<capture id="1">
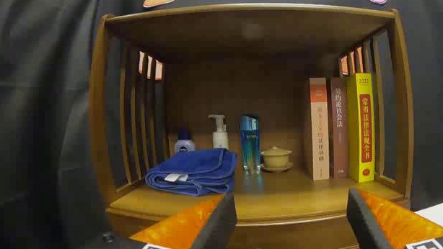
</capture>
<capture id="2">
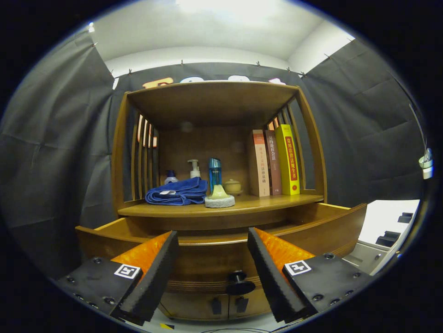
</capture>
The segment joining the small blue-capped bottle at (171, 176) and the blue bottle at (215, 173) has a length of 19.7 centimeters.
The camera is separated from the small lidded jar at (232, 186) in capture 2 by 62.1 centimeters.
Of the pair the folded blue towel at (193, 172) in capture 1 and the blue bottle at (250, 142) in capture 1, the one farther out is the blue bottle.
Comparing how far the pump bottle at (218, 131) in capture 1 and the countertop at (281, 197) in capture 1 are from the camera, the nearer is the countertop.
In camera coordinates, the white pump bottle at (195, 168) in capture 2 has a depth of 67.5 centimeters.
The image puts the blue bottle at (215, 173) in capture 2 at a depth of 65.2 centimeters.
